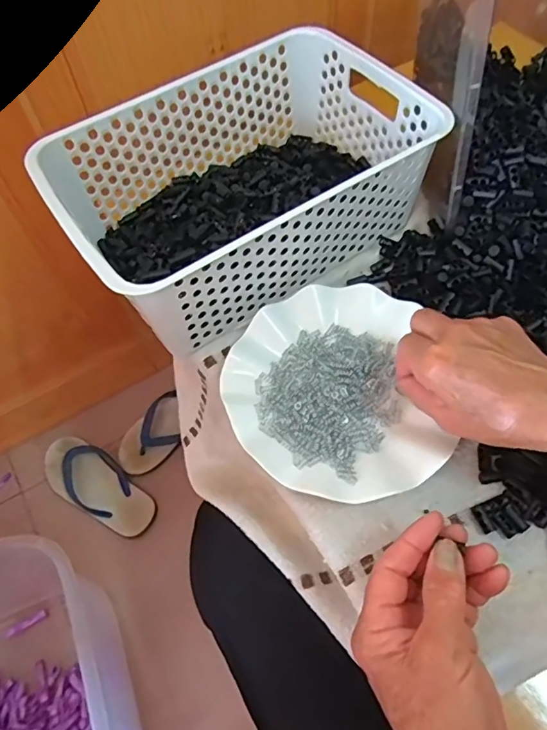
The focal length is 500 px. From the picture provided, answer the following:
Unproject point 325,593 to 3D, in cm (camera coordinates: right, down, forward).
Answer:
(4.2, 18.2, 40.0)

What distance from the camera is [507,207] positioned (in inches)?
16.63

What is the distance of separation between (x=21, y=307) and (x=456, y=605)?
2.239ft

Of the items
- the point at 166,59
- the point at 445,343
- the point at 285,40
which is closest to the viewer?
the point at 445,343

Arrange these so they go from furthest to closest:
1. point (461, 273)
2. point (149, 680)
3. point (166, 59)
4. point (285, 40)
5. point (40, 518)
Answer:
point (40, 518) > point (149, 680) > point (166, 59) > point (285, 40) > point (461, 273)

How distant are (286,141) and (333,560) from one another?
1.429 ft

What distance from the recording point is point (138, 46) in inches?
21.34

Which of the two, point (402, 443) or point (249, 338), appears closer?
point (402, 443)

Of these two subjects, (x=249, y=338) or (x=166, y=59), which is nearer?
(x=249, y=338)

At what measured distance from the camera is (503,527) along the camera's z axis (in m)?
0.348

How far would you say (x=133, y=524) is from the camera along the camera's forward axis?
0.842 meters

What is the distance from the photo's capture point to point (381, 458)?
376 millimetres

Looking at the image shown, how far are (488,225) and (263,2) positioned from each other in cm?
38.1

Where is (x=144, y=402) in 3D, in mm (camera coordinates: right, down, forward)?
(-242, 70, 939)

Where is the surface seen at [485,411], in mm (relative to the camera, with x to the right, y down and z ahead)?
(131, 29, 311)

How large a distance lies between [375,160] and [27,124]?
0.365 metres

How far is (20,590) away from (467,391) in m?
0.910

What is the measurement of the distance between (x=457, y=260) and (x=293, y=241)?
14.4 cm

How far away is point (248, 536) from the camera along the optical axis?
0.432 metres

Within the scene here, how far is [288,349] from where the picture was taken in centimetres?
42.3

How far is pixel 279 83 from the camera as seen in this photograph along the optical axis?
51.0cm

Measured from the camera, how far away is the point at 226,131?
0.511m
